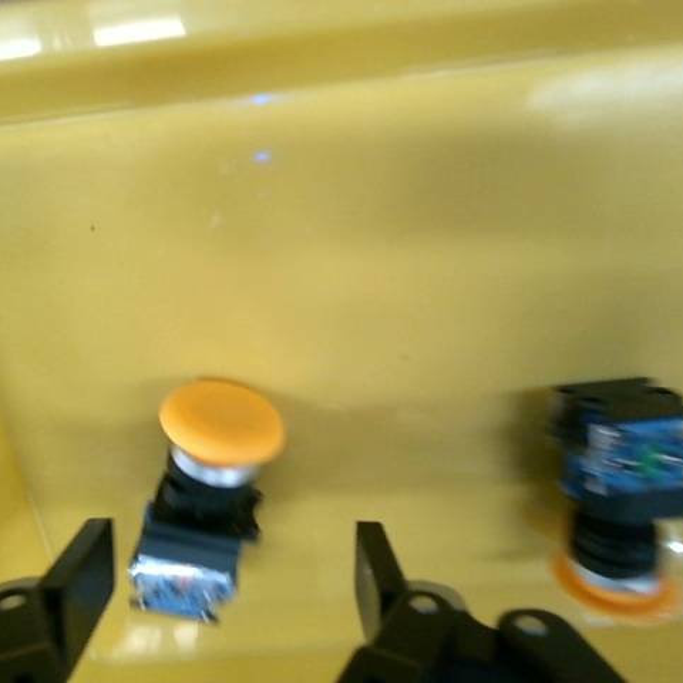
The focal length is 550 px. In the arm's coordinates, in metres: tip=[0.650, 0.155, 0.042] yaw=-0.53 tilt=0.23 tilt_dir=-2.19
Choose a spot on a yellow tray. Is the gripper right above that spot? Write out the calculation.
Yellow tray: pixel (400, 216)
Where the gripper would land: (242, 507)
Gap right in the picture ≈ 0.050 m
Gap up in the picture ≈ 0.091 m
Picture right, in the arm's axes = (cos(yaw), sin(yaw)) = (cos(-0.53), sin(-0.53)) = (0.863, -0.506)
Picture up, in the arm's axes = (-sin(yaw), cos(yaw)) = (0.506, 0.863)
Move = gap right × picture right + gap up × picture up = 0.050 × (0.863, -0.506) + 0.091 × (0.506, 0.863) = (0.089, 0.053) m
Target = tip + move = (0.650, 0.155) + (0.089, 0.053) = (0.739, 0.208) m
Distance to move = √(0.089² + 0.053²) = 0.104 m
Lined up (within 0.02 m)? 0.104 ≥ 0.02, so no
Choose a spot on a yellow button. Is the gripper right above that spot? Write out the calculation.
Yellow button: pixel (225, 426)
Where the gripper would land: (242, 507)
Gap right in the picture ≈ -0.005 m
Gap up in the picture ≈ 0.028 m
Picture right, in the arm's axes = (cos(yaw), sin(yaw)) = (cos(-0.53), sin(-0.53)) = (0.863, -0.506)
Picture up, in the arm's axes = (-sin(yaw), cos(yaw)) = (0.506, 0.863)
Move = gap right × picture right + gap up × picture up = -0.005 × (0.863, -0.506) + 0.028 × (0.506, 0.863) = (0.010, 0.027) m
Target = tip + move = (0.650, 0.155) + (0.010, 0.027) = (0.660, 0.182) m
Distance to move = √(0.010² + 0.027²) = 0.029 m
Lined up (within 0.02 m)? 0.029 ≥ 0.02, so no
